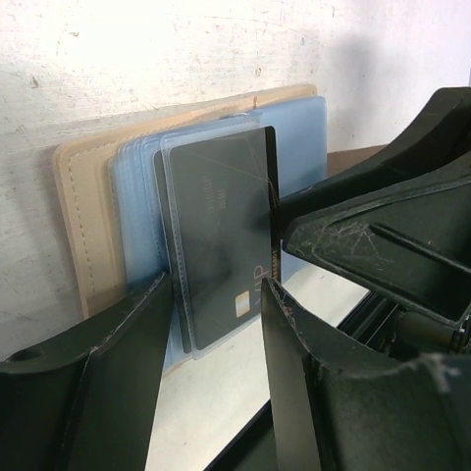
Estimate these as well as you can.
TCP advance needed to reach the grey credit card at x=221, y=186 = 3.0 cm
